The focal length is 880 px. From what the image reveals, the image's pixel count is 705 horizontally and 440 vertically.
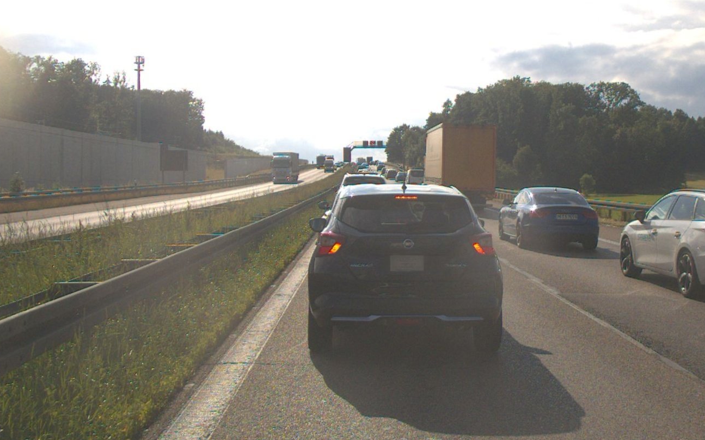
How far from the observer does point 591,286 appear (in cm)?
1276

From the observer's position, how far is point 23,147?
215ft

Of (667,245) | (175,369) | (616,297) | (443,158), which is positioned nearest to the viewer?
(175,369)

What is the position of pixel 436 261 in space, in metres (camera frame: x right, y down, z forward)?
(0.72, 0.34, 7.50)

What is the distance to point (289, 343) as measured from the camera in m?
8.34

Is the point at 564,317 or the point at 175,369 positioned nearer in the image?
the point at 175,369

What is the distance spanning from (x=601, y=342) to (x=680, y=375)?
145 cm

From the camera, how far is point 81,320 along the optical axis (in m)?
6.22

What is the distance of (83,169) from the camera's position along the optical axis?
7940cm

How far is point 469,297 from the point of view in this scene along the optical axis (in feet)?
24.6

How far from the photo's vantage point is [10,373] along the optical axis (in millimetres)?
4968

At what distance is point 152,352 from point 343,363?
5.16 feet

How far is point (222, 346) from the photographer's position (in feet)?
27.5

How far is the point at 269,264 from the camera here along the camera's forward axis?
1454 centimetres

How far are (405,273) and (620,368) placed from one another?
1932 mm

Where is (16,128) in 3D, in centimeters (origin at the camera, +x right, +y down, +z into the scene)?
(-2394, -629, 6420)

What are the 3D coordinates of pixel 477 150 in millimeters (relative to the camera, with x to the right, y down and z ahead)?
(5841, -3108, 40833)

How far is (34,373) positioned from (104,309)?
4.28 ft

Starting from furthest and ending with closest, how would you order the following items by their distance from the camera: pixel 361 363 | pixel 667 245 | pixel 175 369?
pixel 667 245 → pixel 361 363 → pixel 175 369

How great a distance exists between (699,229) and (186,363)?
758 cm

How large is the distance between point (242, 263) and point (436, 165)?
108ft

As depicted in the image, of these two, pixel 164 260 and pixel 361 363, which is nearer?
pixel 361 363

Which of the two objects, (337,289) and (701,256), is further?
(701,256)
